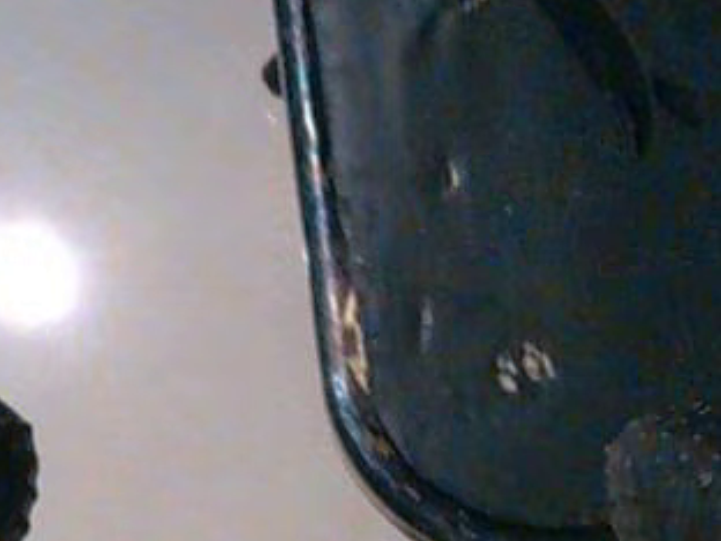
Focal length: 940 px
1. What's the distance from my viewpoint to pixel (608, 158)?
26.9 centimetres
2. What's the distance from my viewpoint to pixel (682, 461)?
9.0 centimetres
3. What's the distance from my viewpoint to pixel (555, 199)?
26.6 centimetres
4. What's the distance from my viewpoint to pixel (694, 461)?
8.8 centimetres
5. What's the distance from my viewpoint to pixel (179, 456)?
65.4 centimetres
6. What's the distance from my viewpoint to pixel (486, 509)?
24.3 centimetres
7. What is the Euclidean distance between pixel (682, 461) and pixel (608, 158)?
18.9 centimetres
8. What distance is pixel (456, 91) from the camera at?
27.8 centimetres
